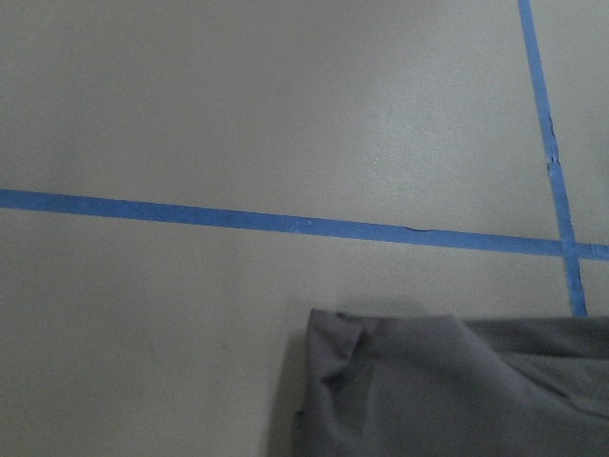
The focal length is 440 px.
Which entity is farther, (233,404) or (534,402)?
(534,402)

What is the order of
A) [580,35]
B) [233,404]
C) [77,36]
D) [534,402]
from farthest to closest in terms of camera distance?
[580,35]
[77,36]
[534,402]
[233,404]

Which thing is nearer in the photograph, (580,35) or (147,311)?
(147,311)

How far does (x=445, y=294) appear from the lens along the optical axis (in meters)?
0.247

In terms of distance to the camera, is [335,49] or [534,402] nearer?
[534,402]

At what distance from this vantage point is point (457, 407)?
226 mm

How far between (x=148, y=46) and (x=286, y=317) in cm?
18.5

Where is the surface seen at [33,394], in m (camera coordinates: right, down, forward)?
(-0.125, 0.075, 0.202)

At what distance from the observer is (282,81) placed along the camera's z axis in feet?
0.908

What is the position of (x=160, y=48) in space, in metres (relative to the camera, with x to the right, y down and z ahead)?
(-0.089, -0.113, 0.273)

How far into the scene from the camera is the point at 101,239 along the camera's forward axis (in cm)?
22.9

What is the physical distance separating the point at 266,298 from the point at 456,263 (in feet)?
0.362

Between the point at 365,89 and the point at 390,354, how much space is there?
0.164m

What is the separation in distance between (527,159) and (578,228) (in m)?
0.053

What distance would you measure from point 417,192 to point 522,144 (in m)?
0.086

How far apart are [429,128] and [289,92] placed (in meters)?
0.091

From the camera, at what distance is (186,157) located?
0.251 meters

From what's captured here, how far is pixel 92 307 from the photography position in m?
0.218

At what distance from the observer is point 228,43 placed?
11.07 inches

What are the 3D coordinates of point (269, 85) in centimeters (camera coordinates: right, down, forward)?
(-2.2, -9.0, 27.5)

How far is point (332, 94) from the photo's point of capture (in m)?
0.278

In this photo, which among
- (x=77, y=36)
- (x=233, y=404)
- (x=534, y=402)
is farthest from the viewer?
(x=77, y=36)

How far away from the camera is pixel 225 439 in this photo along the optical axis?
20.8cm
